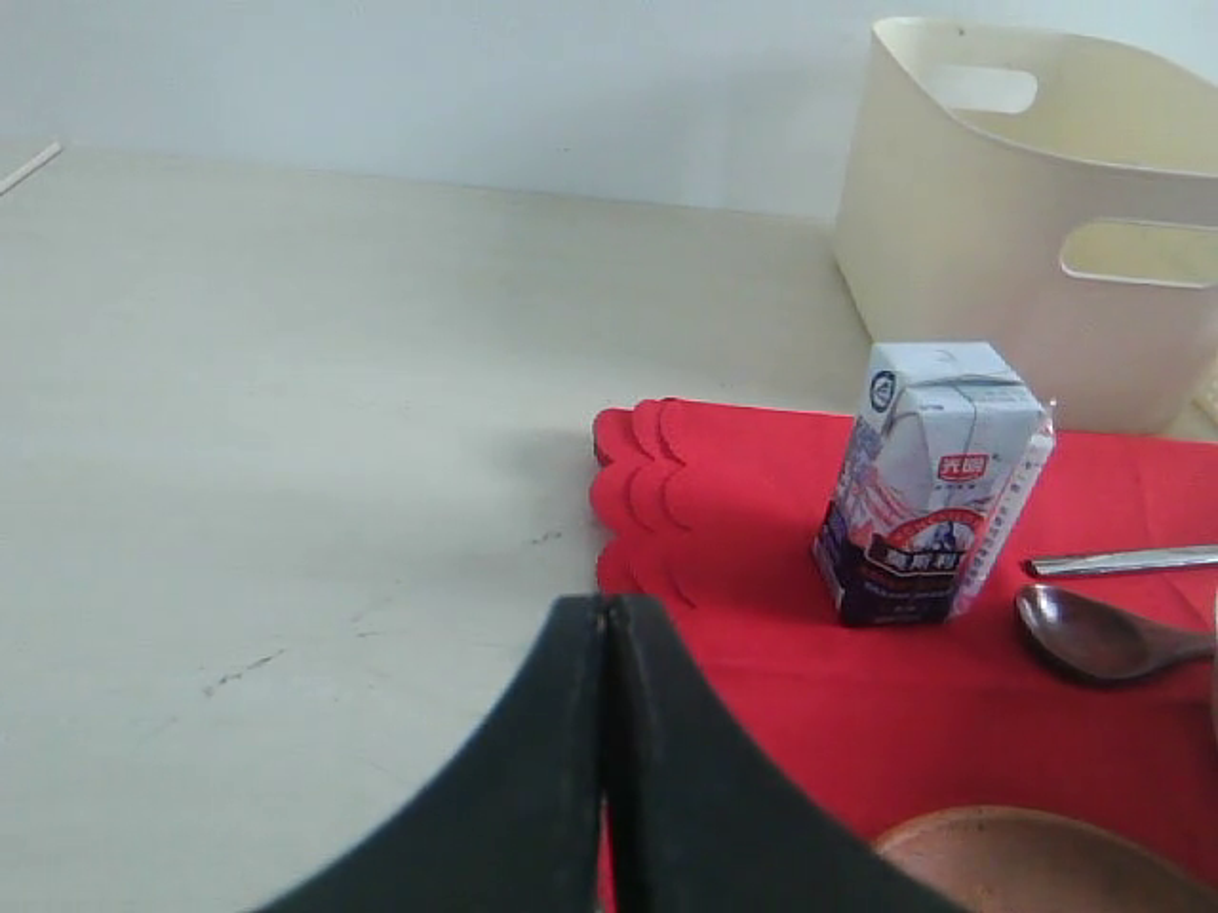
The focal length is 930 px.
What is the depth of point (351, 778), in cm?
29.5
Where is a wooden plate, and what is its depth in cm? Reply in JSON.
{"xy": [1000, 860], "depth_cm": 27.6}
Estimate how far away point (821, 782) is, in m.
0.297
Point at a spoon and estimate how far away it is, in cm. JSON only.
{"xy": [1097, 641], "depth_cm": 34.9}
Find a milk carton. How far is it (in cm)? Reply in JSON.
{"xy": [948, 423], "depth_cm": 29.2}
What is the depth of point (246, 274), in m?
0.547
